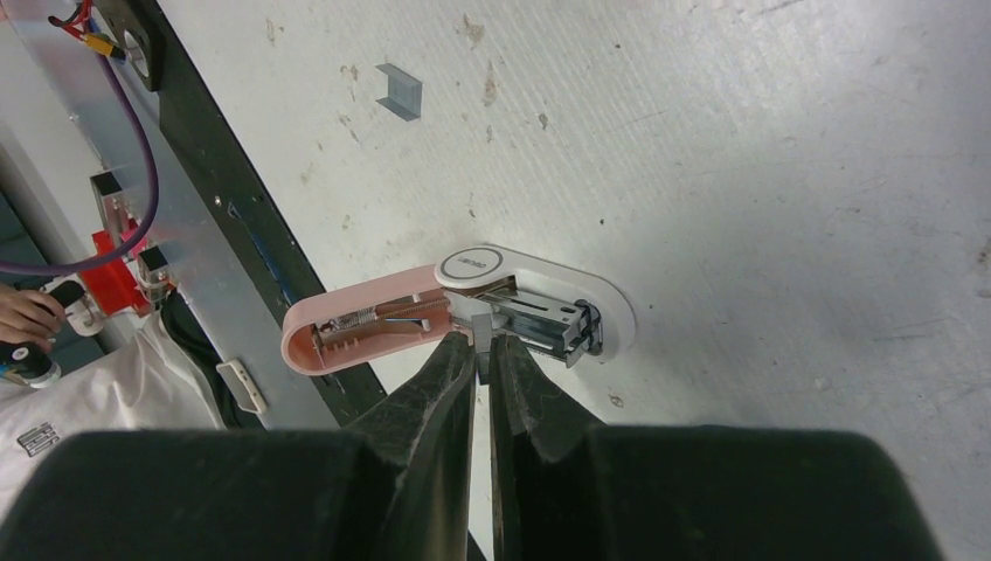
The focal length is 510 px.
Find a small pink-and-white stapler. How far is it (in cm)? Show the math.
Position in the image: (552, 304)
Endpoints: (286, 315), (626, 302)
Size in pixels = √((626 − 286)² + (315 − 302)²) = 340 px
True size ≈ 10.7 cm
Distance = focal length × true size / size in pixels = 510 × 10.7 / 340 = 16.1 cm
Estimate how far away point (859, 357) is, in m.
0.11
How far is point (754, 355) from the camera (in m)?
0.13
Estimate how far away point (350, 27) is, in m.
0.18
